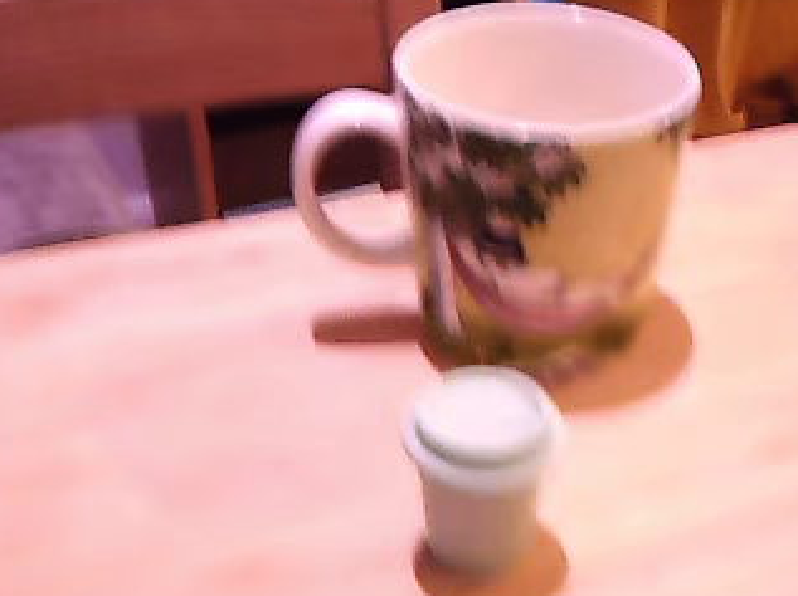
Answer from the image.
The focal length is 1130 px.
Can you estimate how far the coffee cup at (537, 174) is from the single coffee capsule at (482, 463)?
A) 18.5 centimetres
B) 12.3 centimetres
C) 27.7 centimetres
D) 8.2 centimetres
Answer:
D)
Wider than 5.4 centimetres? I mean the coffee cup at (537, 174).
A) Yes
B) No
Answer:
A)
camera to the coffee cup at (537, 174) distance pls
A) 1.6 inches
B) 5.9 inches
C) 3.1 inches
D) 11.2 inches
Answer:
D)
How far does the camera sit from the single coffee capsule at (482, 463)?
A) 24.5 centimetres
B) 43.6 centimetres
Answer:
A)
